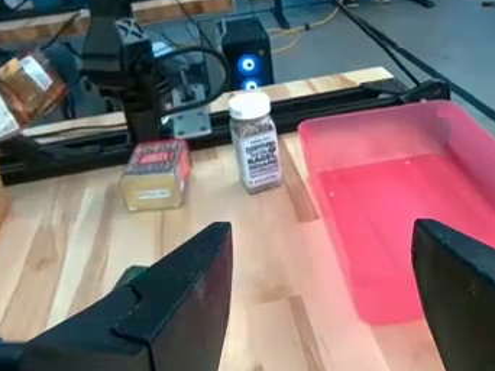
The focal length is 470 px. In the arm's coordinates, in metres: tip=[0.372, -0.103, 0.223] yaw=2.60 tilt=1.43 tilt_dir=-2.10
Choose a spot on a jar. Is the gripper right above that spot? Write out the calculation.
Jar: at (255, 141)
Going straight down, the gripper lands: below the picture
Offset right in the picture ≈ -0.068 m
Offset up in the picture ≈ 0.389 m
Picture right, in the arm's axes = (cos(yaw), sin(yaw)) = (cos(2.60), sin(2.60)) = (-0.857, 0.516)
Picture up, in the arm's axes = (-sin(yaw), cos(yaw)) = (-0.516, -0.857)
Move = offset right × picture right + offset up × picture up = -0.068 × (-0.857, 0.516) + 0.389 × (-0.516, -0.857) = (-0.142, -0.368) m
Goal = tip + move = (0.372, -0.103) + (-0.142, -0.368) = (0.230, -0.471) m
Length of the move = √((-0.142)² + (-0.368)²) = 0.394 m
Lined up (within 0.02 m)? 0.394 ≥ 0.02, so no
